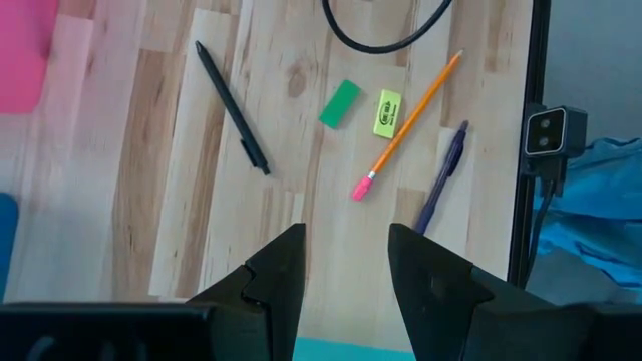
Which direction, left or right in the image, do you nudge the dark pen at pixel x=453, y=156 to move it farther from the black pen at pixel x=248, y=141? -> right
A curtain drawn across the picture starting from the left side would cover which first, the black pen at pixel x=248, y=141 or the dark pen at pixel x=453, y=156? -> the black pen
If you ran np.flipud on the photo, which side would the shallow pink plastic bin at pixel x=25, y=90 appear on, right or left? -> left
